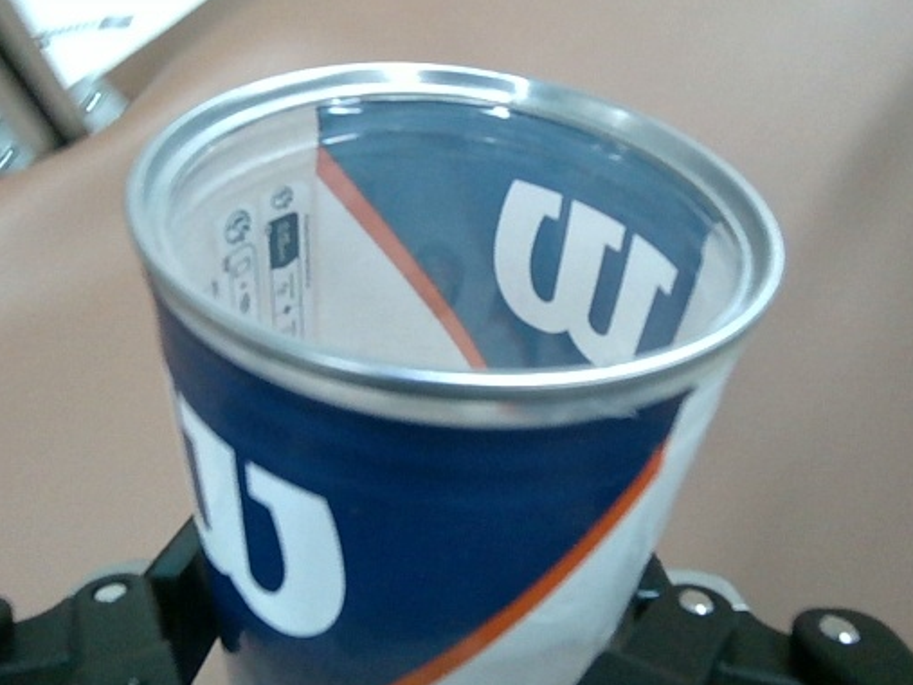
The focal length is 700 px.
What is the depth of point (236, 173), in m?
0.136
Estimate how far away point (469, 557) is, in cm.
9.4
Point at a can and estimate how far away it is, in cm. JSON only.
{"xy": [460, 298], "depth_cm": 17.4}
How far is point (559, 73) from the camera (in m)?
0.468
